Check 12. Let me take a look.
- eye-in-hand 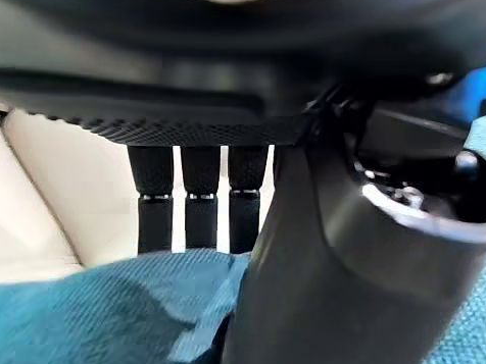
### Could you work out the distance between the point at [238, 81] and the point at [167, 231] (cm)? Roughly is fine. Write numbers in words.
Eleven centimetres

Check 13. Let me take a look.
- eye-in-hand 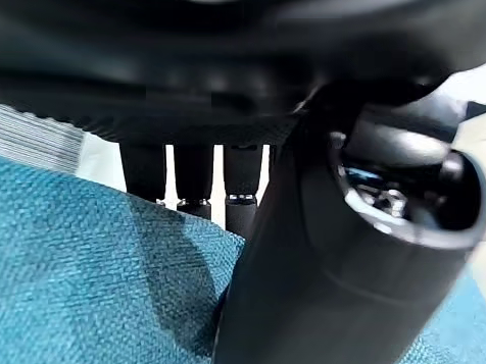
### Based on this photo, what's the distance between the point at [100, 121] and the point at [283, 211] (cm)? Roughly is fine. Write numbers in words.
Four centimetres

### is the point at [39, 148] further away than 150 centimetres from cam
No

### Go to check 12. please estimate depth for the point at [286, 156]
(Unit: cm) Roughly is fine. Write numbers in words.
Eight centimetres

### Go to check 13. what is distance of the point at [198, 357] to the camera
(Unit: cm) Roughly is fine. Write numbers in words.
Nine centimetres

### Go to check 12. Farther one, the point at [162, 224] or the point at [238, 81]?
The point at [162, 224]

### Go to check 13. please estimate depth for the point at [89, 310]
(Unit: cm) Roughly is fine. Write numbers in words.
Eight centimetres

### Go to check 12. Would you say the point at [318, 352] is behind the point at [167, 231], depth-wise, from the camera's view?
No

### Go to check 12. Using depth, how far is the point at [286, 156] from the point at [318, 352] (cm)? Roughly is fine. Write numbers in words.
Five centimetres

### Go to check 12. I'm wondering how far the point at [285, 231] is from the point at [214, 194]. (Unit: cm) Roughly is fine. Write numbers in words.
Eight centimetres

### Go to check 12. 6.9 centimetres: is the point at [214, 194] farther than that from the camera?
Yes

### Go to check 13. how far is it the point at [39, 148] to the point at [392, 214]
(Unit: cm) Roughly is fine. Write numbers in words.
Seventy-one centimetres

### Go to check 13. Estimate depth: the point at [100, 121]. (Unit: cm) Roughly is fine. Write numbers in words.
Seven centimetres

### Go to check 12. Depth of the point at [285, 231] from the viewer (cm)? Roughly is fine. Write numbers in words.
Seven centimetres

